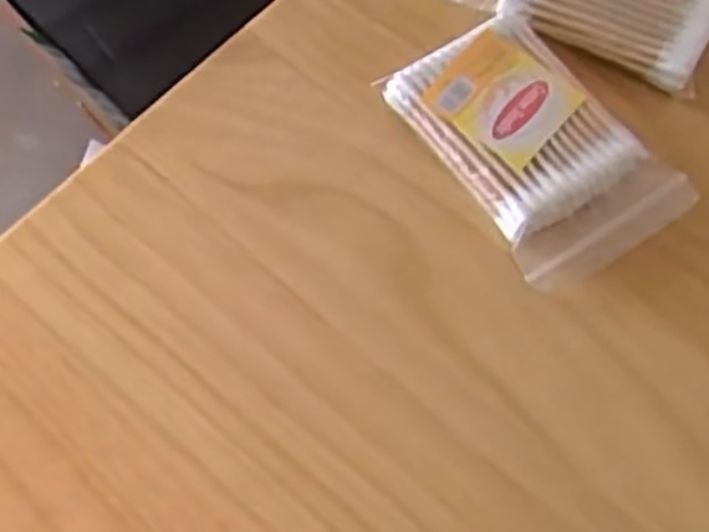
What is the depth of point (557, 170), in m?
0.297
